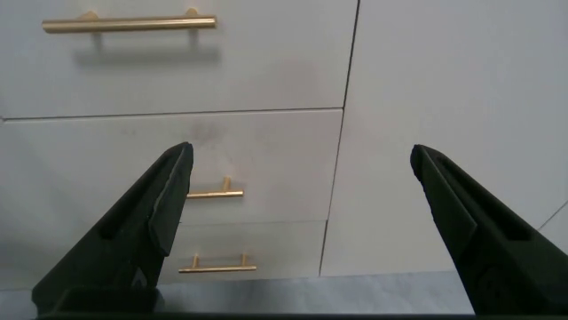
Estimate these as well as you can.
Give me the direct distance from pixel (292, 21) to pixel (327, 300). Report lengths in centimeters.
66.2cm or so.
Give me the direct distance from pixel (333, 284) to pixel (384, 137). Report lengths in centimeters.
49.5cm or so.
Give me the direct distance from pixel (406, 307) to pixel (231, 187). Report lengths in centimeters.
55.7cm or so.
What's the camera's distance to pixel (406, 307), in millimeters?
The depth is 703mm.
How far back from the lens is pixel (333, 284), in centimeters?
Depth: 74.9cm.
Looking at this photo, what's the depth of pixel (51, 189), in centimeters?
Close to 44.5cm.
